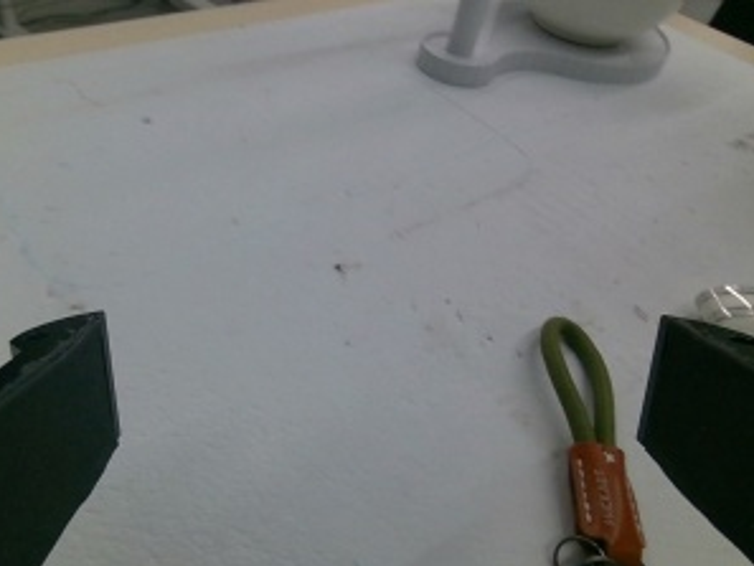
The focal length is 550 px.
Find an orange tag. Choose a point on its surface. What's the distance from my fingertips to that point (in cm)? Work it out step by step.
Where the fingertips would meet: at (369, 340), depth ≈ 11.4 cm
Orange tag: at (605, 501), depth ≈ 18.2 cm
Forward = object depth - fingertip depth = 18.2 - 11.4 = 6.8 cm
Right of the fingertips ≈ 8.4 cm
Down from the fingertips ≈ 5.8 cm
Straight-line distance = sqrt(forward^2 + right^2 + down^2) = sqrt(6.8^2 + 8.4^2 + 5.8^2) = 12.3 cm
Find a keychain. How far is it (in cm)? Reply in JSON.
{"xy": [608, 539], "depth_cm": 17.5}
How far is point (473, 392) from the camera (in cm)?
22.3
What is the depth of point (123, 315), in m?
0.228
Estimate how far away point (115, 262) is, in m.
0.246
